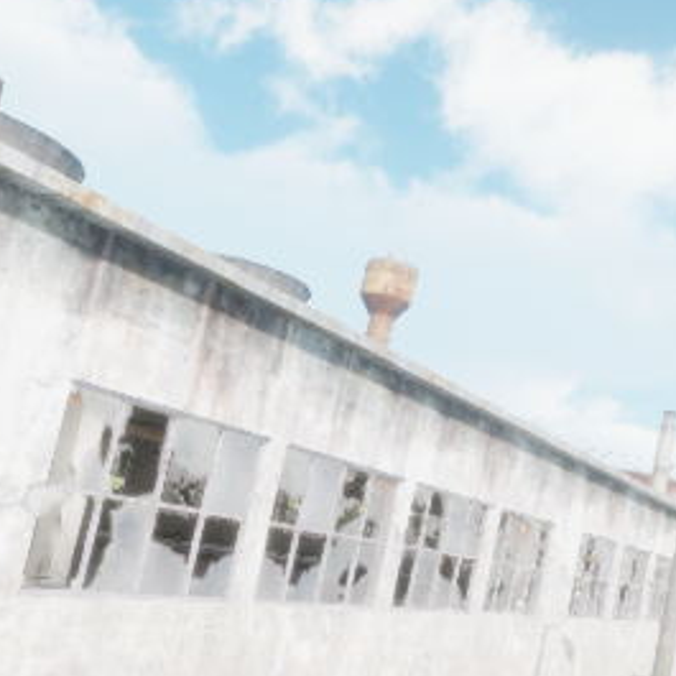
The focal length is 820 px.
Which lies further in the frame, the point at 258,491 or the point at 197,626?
the point at 258,491

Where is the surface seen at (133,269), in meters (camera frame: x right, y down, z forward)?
(-2.58, -0.80, 10.66)

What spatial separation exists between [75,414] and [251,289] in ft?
13.5

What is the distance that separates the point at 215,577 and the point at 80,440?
25489 millimetres

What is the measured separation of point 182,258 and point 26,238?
2.02 meters

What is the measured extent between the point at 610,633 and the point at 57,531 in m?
20.2

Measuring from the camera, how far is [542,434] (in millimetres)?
19796

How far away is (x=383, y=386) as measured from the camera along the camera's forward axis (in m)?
15.1

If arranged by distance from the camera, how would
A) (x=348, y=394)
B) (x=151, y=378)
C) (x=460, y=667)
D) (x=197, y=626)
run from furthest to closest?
1. (x=460, y=667)
2. (x=348, y=394)
3. (x=197, y=626)
4. (x=151, y=378)

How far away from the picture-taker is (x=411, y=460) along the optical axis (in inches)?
629

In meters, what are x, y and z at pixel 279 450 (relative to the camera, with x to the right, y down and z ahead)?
(-0.92, 1.86, 12.91)

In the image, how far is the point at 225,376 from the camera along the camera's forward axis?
39.2ft

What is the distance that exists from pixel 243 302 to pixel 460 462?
7.45 m

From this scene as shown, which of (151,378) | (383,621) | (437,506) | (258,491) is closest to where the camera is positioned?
(151,378)

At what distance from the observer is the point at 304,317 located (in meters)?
12.6

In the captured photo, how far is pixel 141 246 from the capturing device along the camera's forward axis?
1073cm

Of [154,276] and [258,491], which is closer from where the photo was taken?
[154,276]

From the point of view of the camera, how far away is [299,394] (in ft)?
43.5

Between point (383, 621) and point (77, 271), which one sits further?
point (383, 621)

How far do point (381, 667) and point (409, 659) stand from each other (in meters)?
1.04

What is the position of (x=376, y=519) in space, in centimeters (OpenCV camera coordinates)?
(230, 1088, 4705)

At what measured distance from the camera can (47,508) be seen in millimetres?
13321

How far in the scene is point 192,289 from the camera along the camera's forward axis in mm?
11428
